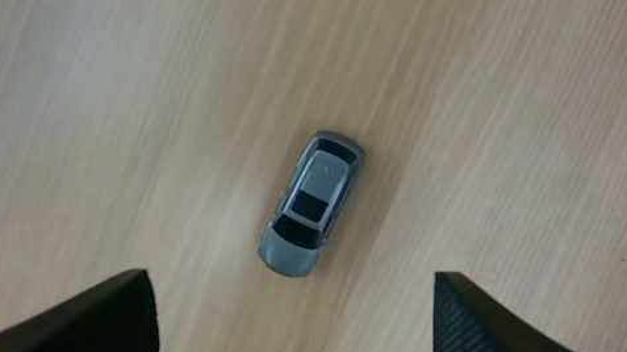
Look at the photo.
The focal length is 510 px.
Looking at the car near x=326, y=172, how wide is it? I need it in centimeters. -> 2.5 centimeters
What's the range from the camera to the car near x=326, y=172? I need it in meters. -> 0.217 meters
